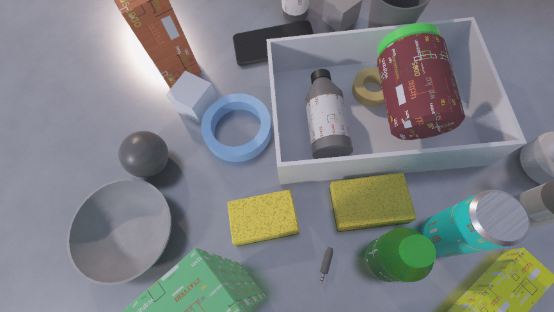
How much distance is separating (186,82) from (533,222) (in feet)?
1.603

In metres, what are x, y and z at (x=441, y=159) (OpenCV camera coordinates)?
(0.213, 0.005, 0.407)

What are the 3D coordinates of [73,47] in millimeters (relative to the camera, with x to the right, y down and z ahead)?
(-376, -200, 575)

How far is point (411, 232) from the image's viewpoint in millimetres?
328

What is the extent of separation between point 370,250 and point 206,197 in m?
0.234

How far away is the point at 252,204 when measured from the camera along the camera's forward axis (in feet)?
1.369

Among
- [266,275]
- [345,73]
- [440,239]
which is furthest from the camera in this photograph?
[345,73]

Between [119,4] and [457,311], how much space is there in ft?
1.783

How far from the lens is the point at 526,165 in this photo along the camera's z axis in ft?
1.409

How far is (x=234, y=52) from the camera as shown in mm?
548

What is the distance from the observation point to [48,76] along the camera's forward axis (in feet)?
1.814

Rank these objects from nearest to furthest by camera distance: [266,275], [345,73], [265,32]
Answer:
1. [266,275]
2. [345,73]
3. [265,32]

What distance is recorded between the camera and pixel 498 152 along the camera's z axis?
15.64 inches

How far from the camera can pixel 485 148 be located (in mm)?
383

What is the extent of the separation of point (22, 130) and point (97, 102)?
0.129m

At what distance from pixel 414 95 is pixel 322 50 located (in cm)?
17.7

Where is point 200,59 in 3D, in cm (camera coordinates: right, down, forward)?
(-13.4, -17.0, 54.7)

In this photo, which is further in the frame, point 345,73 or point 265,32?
point 265,32

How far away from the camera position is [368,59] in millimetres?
513

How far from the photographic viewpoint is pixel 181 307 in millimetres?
219

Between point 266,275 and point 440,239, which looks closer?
point 440,239

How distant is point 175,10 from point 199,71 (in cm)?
16.1
